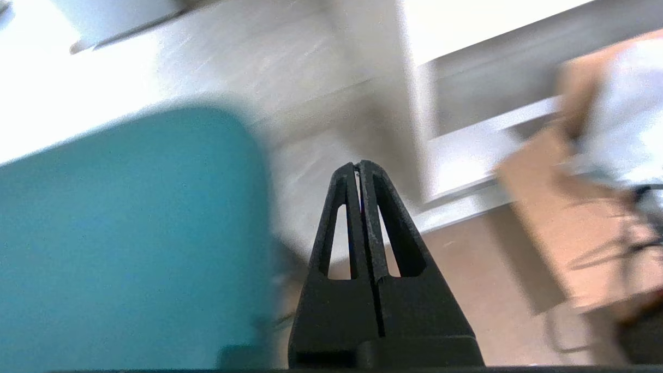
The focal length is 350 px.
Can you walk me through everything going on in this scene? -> A closed black gripper points into the view from the bottom, with a large, blurry teal object filling the lower left. Behind it are a pale floor and the white frame of something like a shelf or cabinet. On the right, there is brown cardboard with a whitish, plastic-looking item and some dark cables around it.
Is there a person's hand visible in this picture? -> No, there's no hand to be seen.
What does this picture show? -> It shows a black gripper beside a blurry teal object, with white furniture, a floor and some brown cardboard out of focus in the background.
The point at [39, 53] and the point at [657, 198]: which of them is farther from the lens? -> the point at [39, 53]
Give me the range from the camera to the point at [624, 6]. -> approximately 0.824 metres
Estimate how far from the lens the cardboard box seen at [575, 222] is. -> approximately 0.568 metres
